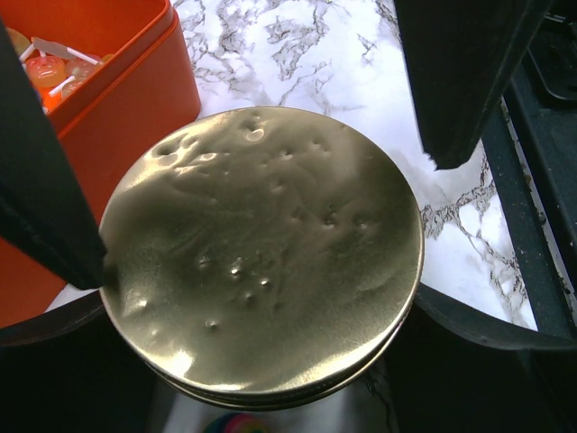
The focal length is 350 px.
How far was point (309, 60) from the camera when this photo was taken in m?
0.234

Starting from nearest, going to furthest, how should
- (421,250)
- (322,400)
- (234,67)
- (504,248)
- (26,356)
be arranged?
(26,356), (421,250), (322,400), (504,248), (234,67)

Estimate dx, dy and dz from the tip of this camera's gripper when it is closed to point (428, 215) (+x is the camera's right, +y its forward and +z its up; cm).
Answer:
(7.3, 2.0, 2.1)

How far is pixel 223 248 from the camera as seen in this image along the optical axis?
85mm

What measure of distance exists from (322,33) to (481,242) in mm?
182

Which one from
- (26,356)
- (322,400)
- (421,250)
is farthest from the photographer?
(322,400)

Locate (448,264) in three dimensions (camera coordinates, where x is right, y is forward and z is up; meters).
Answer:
(0.070, 0.156, -0.019)

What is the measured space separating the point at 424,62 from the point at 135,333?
0.093m

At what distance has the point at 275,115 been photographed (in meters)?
0.106

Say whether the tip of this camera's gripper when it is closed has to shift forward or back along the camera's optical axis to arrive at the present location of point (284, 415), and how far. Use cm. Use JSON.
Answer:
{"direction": "back", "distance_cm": 2.5}

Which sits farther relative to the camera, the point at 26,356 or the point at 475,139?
the point at 475,139

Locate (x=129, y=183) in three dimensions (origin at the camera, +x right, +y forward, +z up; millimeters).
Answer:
(-43, 95, 10)

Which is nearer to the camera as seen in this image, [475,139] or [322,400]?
[475,139]

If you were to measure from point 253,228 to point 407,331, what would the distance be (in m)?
0.054

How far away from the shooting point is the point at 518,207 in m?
0.193

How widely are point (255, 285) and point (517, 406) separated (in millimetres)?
53

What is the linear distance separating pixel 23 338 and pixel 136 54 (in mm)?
122

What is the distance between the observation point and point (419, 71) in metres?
0.091

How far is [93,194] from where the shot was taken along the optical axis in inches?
5.85

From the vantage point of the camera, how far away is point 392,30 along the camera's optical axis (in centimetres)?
25.5

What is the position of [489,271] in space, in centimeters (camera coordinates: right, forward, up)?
(8.7, 15.4, -2.2)

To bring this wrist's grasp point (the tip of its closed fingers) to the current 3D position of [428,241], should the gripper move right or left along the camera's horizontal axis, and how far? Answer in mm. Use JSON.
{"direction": "right", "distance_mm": 70}

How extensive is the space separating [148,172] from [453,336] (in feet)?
0.279

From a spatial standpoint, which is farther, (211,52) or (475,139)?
(211,52)

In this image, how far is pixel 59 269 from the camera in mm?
66

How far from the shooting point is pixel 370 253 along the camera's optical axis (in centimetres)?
8.4

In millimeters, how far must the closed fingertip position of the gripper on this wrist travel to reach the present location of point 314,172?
64
